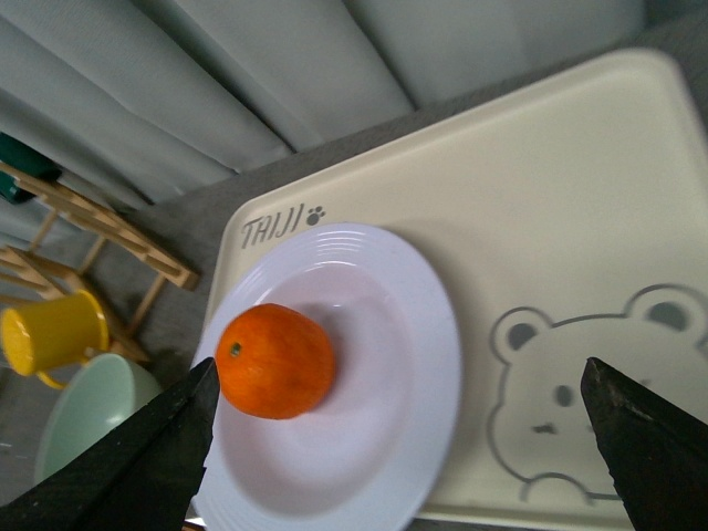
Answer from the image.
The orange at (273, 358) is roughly 0.08 m across.
